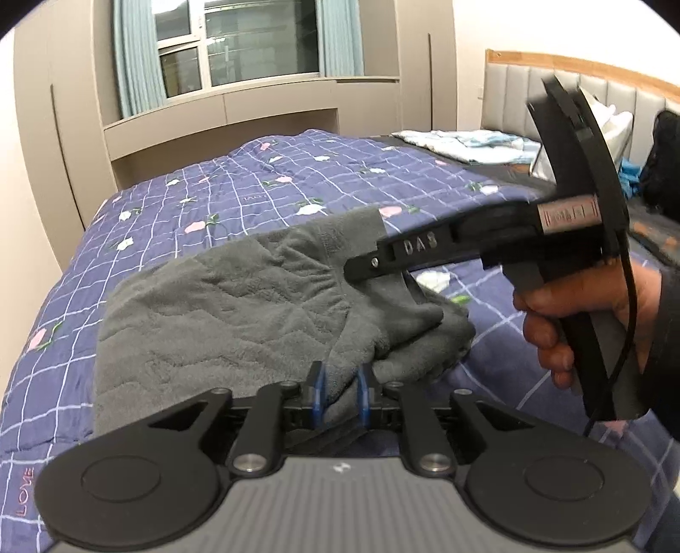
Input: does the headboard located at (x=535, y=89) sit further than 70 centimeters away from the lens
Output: Yes
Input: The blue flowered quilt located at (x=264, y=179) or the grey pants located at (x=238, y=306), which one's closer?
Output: The grey pants
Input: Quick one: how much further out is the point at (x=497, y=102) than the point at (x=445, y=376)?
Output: About 115.9 centimeters
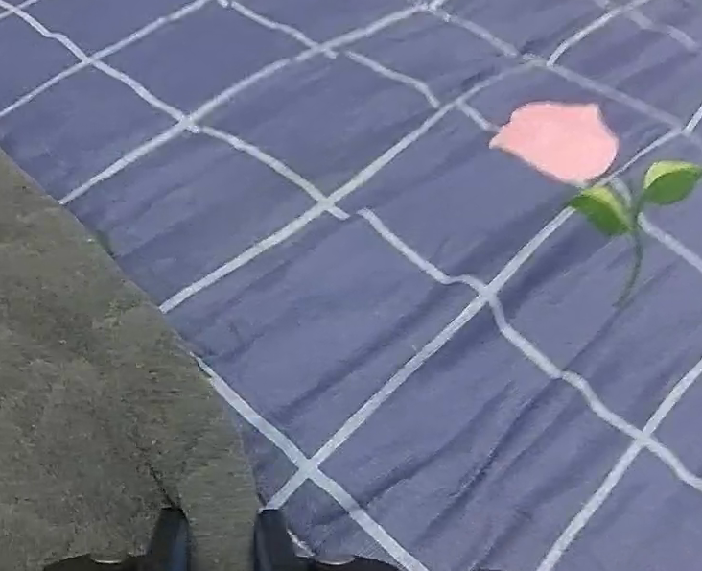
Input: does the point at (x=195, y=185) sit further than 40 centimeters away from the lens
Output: No
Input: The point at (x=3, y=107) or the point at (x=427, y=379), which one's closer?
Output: The point at (x=427, y=379)
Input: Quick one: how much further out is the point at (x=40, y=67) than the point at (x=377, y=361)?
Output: About 7.8 centimeters
